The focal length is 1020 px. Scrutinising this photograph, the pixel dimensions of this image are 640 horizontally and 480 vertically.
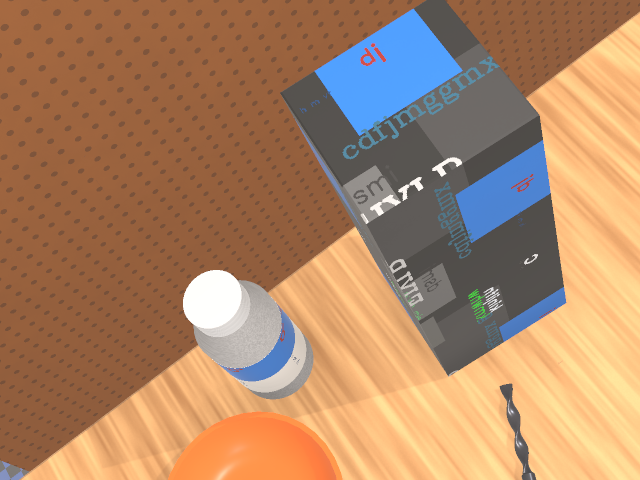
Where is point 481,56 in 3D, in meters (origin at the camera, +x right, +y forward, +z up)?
(0.062, 0.388, 0.070)

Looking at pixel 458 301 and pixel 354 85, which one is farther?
pixel 458 301

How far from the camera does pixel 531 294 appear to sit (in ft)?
1.680

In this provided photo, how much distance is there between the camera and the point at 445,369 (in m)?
0.537

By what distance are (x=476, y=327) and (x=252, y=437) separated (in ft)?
0.454

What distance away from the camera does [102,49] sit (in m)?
0.783

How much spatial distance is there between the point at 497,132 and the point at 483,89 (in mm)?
20

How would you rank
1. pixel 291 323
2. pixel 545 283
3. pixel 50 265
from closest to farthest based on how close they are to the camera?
pixel 545 283
pixel 291 323
pixel 50 265

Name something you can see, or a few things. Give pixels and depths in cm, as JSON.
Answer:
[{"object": "bottle", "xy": [248, 334], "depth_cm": 49.9}, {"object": "box", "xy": [439, 178], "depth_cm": 37.3}]

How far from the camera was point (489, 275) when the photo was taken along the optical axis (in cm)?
46.7

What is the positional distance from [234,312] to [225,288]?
0.045 feet

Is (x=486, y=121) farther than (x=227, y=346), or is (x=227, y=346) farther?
(x=227, y=346)

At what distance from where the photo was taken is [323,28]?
3.000ft

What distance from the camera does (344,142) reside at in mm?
388

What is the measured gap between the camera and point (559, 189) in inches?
22.69

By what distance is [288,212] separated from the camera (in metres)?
1.105

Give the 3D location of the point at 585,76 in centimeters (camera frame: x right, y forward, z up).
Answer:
(15.7, 60.1, 9.7)

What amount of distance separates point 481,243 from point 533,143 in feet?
0.205
